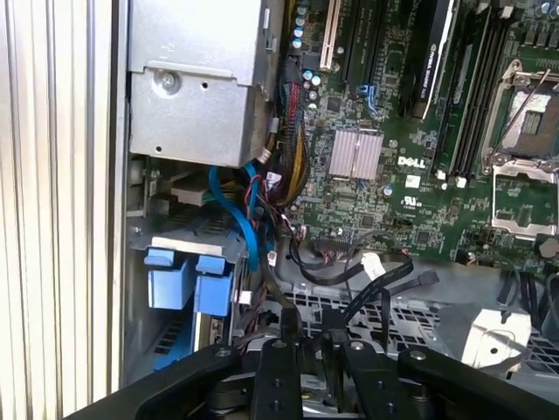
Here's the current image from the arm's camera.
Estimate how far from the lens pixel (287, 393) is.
8.3 cm, roughly.
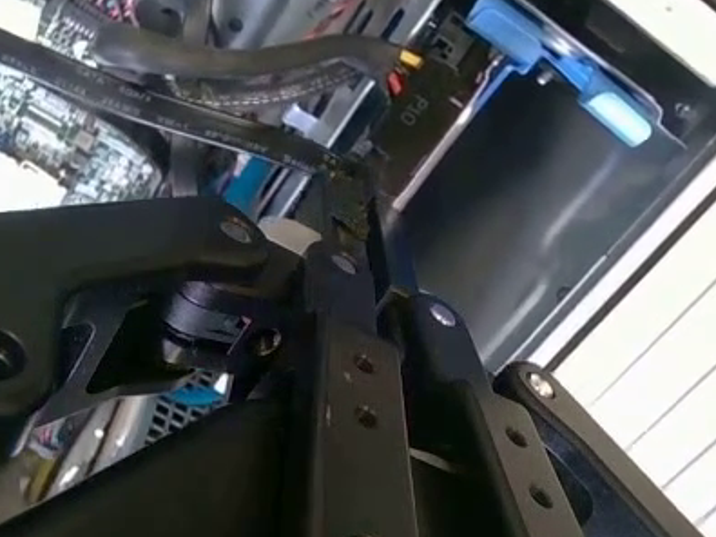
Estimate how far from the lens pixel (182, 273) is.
9.7 cm, roughly.
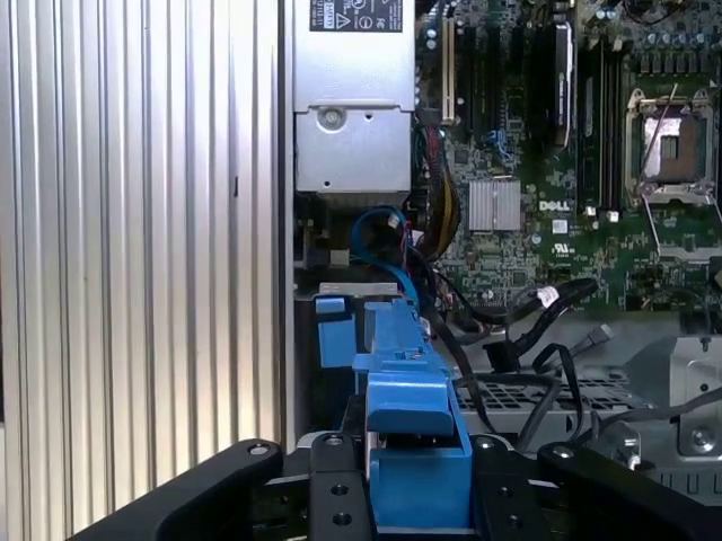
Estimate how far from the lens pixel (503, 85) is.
38.0 cm, roughly.
